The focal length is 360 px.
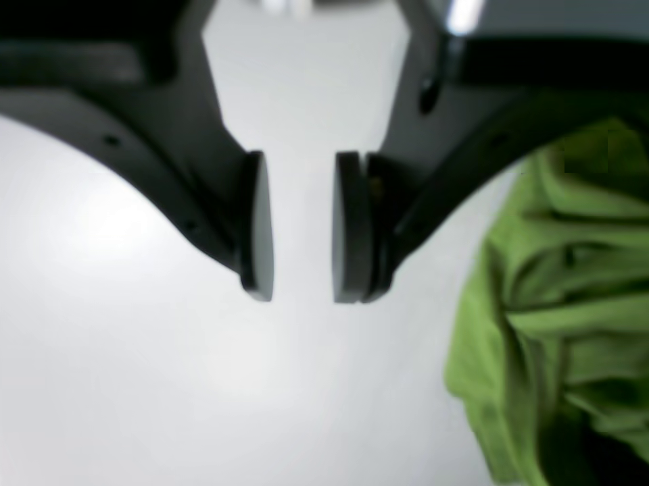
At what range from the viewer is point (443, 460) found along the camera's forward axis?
0.968 ft

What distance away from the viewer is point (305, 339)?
0.280m

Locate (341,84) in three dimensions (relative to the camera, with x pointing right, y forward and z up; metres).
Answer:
(0.011, 0.226, 0.099)

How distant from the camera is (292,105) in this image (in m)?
0.232

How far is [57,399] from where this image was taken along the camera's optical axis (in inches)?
12.78

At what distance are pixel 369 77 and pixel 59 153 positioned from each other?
227mm

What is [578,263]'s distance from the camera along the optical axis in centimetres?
19.2

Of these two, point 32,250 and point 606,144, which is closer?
point 606,144

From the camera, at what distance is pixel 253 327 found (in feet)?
0.923

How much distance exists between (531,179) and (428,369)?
0.151m

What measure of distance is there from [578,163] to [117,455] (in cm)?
43.1

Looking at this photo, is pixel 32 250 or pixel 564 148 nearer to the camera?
pixel 564 148

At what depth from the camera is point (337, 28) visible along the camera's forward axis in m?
0.217

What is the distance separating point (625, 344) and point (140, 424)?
14.33 inches

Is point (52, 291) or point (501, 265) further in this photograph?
point (52, 291)

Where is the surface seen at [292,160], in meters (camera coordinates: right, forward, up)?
(-0.022, 0.242, 0.056)

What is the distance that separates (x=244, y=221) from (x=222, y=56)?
0.188 m

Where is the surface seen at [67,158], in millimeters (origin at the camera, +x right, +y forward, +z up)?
(-188, 259, 62)

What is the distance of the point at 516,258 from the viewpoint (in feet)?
0.624

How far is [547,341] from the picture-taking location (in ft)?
0.661
